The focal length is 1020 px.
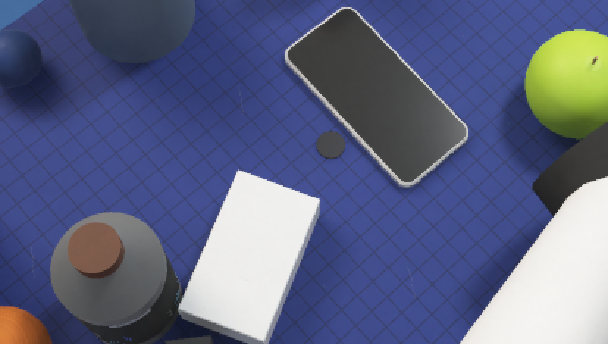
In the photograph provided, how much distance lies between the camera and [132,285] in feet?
2.030

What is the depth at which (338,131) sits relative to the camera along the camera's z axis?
0.772 meters

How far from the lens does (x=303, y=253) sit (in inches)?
28.97

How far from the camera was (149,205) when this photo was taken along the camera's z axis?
2.470 feet

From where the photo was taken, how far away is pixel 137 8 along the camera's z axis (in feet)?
2.330

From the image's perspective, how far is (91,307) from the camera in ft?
2.034

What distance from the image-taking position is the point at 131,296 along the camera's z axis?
0.621 meters

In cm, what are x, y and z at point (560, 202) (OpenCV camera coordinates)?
(16.3, 2.0, 64.0)

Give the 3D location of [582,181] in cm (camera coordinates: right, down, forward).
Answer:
(17.3, 0.6, 62.4)

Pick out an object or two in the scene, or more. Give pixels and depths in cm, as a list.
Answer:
- coin (331, 144): 76.6 cm
- phone (376, 96): 77.2 cm
- block (250, 259): 70.3 cm

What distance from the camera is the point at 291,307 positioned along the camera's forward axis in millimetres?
729
